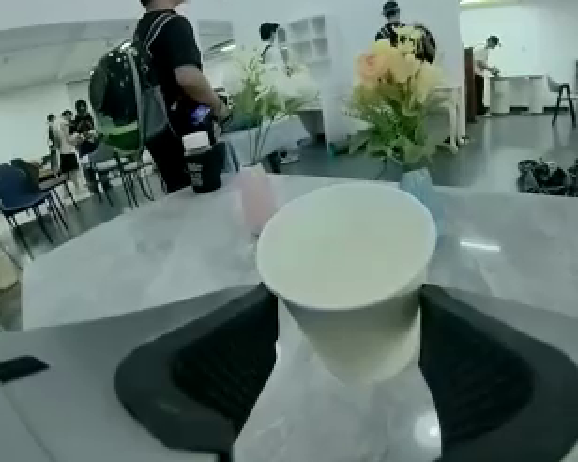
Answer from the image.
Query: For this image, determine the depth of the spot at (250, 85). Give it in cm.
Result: 39.3 centimeters or so.
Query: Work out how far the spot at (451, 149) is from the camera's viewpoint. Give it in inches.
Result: Around 106.9 inches.
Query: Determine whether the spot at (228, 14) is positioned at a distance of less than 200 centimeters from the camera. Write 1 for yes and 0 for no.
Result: 0
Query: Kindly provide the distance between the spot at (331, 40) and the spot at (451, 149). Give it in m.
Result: I'd say 2.159 meters.
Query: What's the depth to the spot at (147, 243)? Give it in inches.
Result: 22.8 inches from the camera.
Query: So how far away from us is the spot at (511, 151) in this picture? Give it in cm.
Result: 238.5 centimeters.
